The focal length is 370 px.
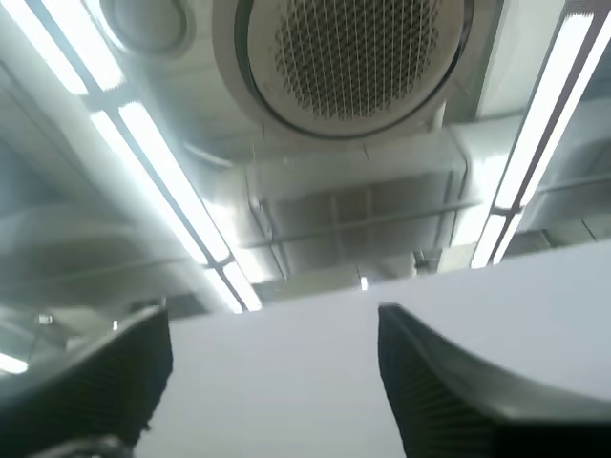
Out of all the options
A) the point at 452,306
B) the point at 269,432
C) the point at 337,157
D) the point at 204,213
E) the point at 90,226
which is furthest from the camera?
the point at 90,226

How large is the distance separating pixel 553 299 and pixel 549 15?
74.08 inches

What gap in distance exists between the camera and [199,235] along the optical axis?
7.490 ft

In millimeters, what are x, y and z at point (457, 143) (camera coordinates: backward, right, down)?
(-2253, 885, -515)

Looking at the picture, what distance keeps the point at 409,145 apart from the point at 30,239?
9.011 feet

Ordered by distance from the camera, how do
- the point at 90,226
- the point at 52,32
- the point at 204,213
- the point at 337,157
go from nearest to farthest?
the point at 52,32 → the point at 204,213 → the point at 337,157 → the point at 90,226

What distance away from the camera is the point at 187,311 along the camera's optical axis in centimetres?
367.6

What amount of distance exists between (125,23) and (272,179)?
3.996ft

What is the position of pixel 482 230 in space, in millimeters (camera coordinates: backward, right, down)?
(-2507, 1154, 16)

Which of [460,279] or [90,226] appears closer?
[460,279]

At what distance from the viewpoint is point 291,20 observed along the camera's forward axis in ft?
3.905

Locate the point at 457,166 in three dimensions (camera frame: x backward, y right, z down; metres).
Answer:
(-2.208, 0.867, -0.368)

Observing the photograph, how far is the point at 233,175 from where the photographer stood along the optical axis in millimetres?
2497

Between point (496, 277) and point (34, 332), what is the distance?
4.495 m

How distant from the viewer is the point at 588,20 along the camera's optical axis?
133.1 cm

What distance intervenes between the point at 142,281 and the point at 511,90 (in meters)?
3.066

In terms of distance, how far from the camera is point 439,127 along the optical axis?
2374 mm

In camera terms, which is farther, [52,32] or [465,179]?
[465,179]

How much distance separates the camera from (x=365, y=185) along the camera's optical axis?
7.542 ft

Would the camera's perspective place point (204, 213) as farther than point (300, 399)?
Yes

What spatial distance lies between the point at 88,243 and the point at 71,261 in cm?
31.8

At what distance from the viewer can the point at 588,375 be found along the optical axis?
1.655ft

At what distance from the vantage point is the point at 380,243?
109.86 inches
